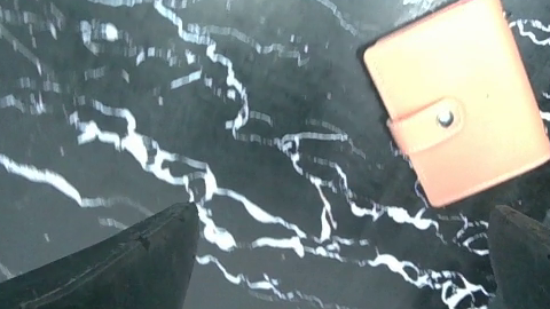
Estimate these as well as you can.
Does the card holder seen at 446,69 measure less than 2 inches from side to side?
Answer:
no
